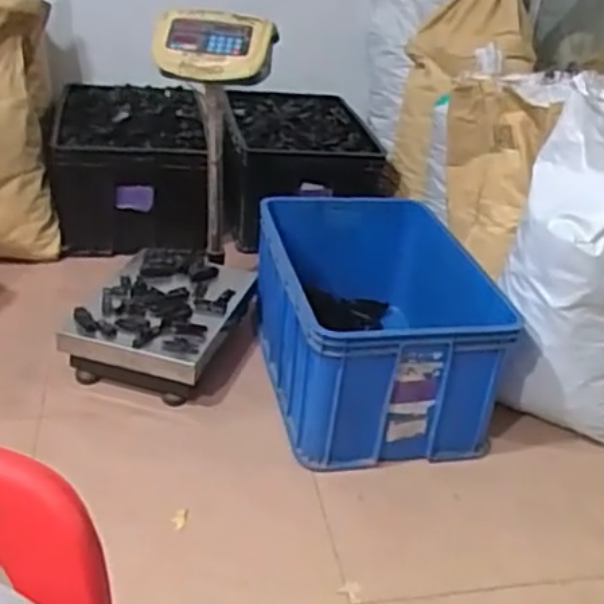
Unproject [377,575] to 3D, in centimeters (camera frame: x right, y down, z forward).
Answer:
(12.1, 43.5, 127.3)

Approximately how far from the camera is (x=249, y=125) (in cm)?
230.8

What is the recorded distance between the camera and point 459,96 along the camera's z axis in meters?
1.79

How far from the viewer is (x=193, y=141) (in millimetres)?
2111

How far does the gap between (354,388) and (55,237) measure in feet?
3.13

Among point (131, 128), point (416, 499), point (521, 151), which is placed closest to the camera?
point (416, 499)

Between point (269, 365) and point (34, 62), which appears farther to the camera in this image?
point (34, 62)

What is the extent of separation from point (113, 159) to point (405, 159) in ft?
2.91

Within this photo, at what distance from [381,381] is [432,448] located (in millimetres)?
195

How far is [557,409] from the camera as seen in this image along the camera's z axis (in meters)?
1.62

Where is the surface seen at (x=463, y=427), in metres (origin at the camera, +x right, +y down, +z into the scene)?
(0.308, 0.238, 1.501)

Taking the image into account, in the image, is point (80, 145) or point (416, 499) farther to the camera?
point (80, 145)

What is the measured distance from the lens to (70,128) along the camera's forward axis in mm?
2026

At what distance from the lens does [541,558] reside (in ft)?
4.44

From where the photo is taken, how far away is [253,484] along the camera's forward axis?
1426 millimetres

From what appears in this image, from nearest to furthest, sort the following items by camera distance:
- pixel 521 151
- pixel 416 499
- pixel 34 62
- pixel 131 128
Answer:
pixel 416 499, pixel 521 151, pixel 34 62, pixel 131 128

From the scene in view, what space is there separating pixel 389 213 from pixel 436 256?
5.94 inches

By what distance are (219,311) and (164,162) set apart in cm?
52.9

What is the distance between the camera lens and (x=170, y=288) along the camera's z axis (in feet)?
5.76

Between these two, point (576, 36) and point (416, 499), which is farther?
point (576, 36)

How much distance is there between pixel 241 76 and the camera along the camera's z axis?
166.6cm

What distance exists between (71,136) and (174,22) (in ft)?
1.66

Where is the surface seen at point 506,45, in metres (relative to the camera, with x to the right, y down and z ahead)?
(0.576, -0.724, 2.160)
